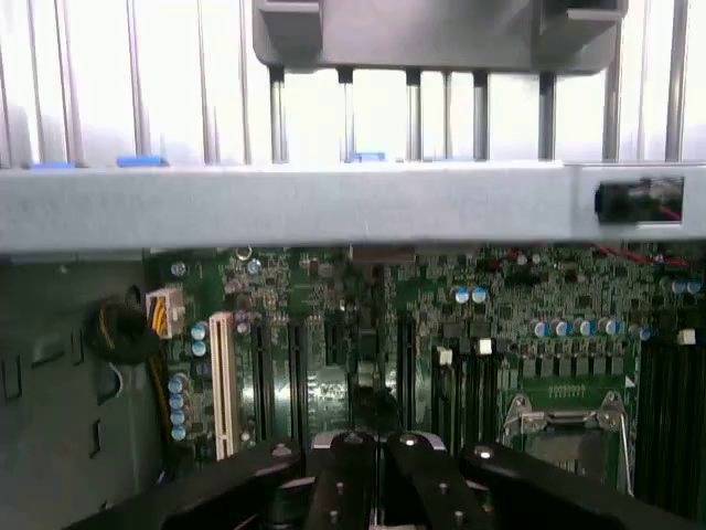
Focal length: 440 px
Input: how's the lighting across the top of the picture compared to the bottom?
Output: much brighter at the top
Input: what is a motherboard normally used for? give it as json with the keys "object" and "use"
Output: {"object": "motherboard", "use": "connecting a computer's parts so they can work together"}
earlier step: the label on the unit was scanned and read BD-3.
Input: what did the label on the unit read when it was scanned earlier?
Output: it read BD-3
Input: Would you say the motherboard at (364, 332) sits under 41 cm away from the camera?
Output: Yes
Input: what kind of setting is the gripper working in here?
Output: it's over the open inside of a computer or server case, with the electronics exposed.
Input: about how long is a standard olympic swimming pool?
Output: an olympic swimming pool is 50 metres long.
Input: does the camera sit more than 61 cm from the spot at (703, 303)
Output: No
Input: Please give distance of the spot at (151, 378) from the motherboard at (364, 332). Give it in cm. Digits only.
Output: 12.1
